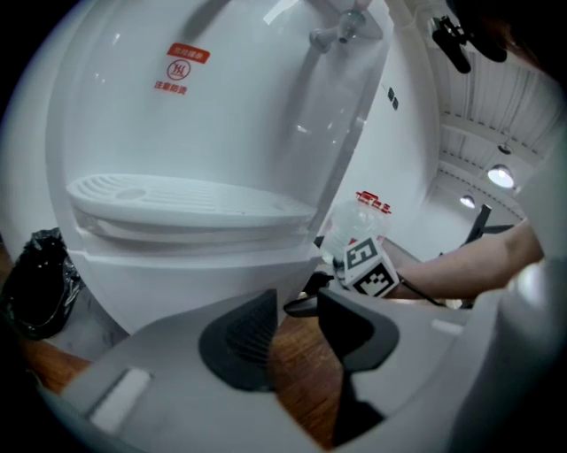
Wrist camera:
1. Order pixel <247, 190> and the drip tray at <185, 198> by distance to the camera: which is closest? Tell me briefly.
It's the drip tray at <185, 198>.
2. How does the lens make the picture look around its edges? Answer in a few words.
Curved, with dark corners
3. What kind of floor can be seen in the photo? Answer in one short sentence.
The floor is brown and looks like wood.
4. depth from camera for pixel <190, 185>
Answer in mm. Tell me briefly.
Close to 87 millimetres.
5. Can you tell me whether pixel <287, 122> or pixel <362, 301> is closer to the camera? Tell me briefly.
Pixel <362, 301> is nearer the lens.
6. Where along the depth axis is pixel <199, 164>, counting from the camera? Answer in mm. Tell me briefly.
Its depth is about 94 millimetres.
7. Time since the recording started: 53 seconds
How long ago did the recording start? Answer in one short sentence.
The recording started 53 seconds ago.
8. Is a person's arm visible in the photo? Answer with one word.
Yes
